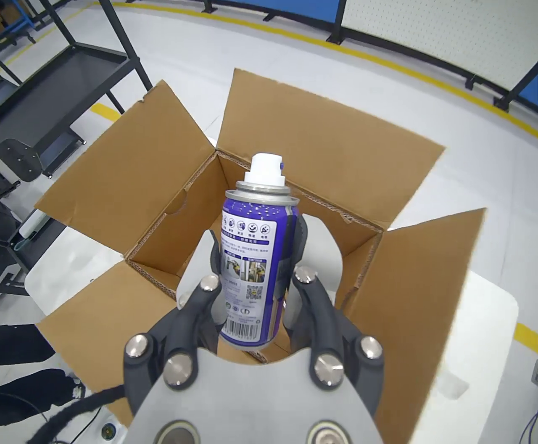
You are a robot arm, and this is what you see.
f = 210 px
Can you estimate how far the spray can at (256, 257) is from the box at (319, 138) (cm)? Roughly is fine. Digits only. 24
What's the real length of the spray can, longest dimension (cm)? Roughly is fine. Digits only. 11
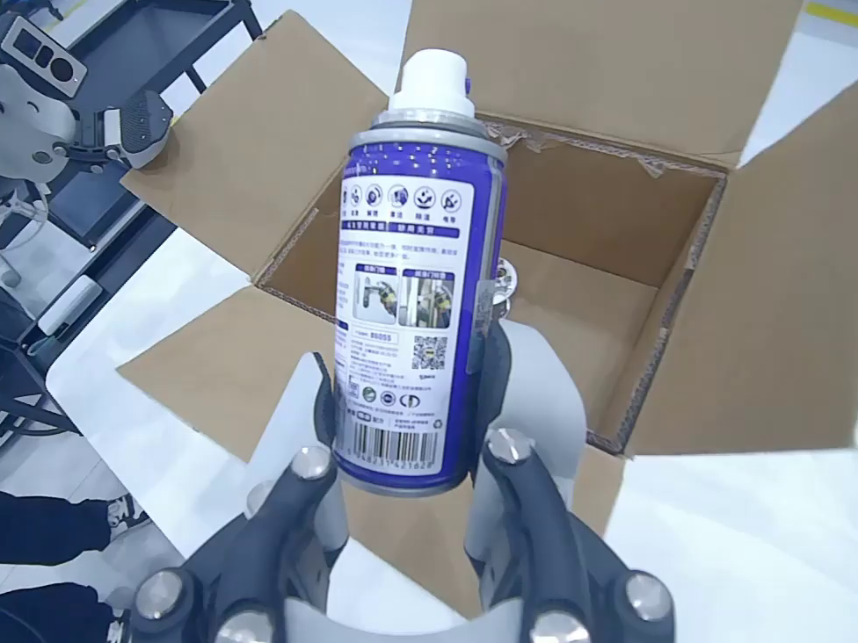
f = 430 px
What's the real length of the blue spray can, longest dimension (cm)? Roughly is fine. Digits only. 11
